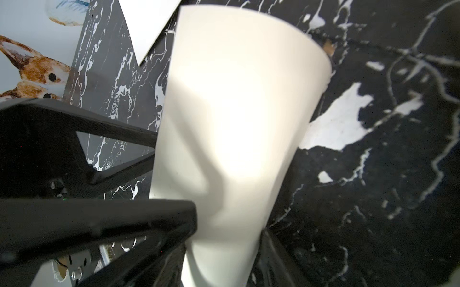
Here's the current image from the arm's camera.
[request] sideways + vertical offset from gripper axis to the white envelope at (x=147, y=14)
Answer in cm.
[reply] left 9 and up 13
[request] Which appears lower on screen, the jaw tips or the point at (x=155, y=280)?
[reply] the point at (x=155, y=280)
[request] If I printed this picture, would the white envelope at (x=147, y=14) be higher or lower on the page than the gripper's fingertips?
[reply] higher
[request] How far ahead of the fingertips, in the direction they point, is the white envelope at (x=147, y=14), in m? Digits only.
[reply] 0.17
